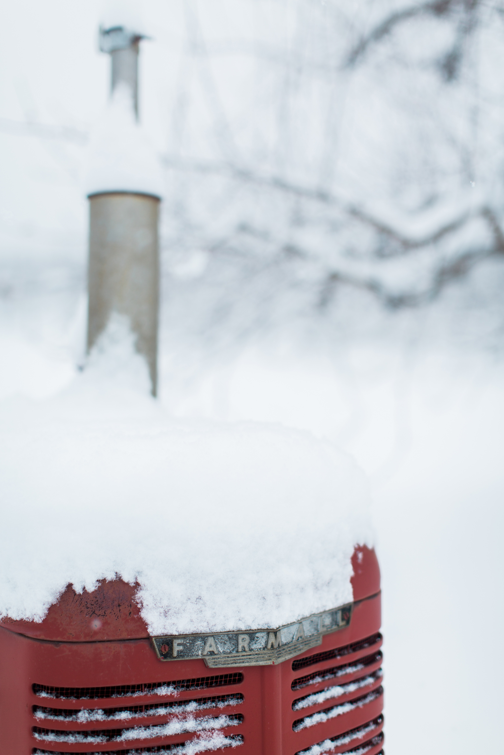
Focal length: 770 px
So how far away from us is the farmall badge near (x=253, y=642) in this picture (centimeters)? 83.7 cm
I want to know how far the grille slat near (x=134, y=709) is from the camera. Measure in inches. 32.9 in
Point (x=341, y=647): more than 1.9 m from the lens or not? No
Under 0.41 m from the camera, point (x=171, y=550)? No
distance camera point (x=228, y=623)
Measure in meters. 0.830 m
